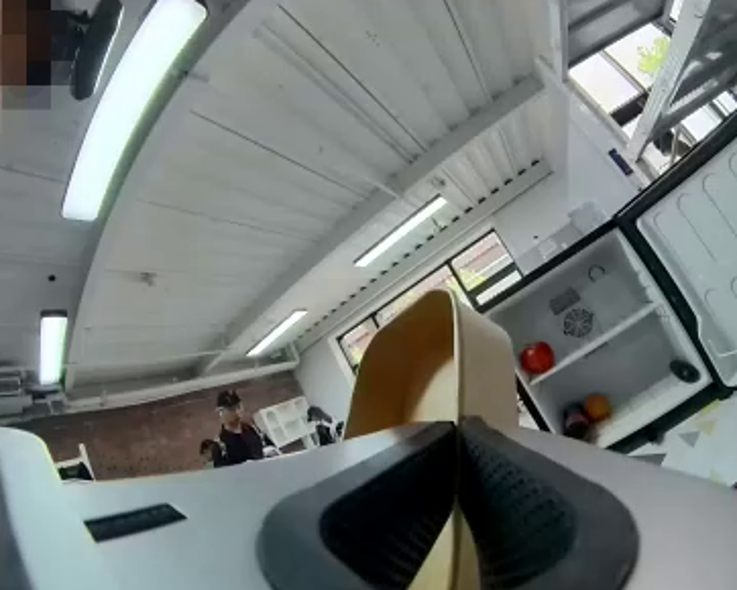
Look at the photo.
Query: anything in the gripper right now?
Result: Yes, it's gripping the wall of a tan, open container.
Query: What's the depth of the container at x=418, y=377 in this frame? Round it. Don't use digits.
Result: Twenty centimetres
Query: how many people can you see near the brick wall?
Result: There's one person by the brick wall.
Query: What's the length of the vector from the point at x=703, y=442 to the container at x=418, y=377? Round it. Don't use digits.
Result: Sixty-two centimetres
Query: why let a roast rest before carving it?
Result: So it keeps more of its juices.
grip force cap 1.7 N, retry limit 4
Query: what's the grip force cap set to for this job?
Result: 1.7 N
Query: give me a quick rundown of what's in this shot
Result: A tilted wrist-camera view of a white-ceilinged room with strip lights, where dark gripper jaws hold a tan container near an open fridge with a few items inside, and a person in dark clothes stands in the background.
